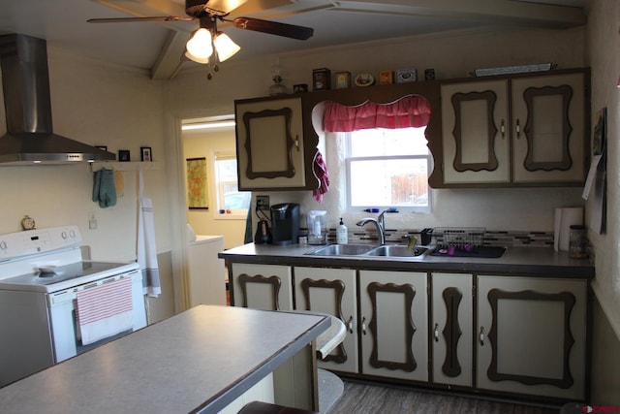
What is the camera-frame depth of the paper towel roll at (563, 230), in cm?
305.9
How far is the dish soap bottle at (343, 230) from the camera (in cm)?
370.7
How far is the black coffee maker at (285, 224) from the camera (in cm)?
380.1
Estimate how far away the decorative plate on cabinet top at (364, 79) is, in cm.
344.3
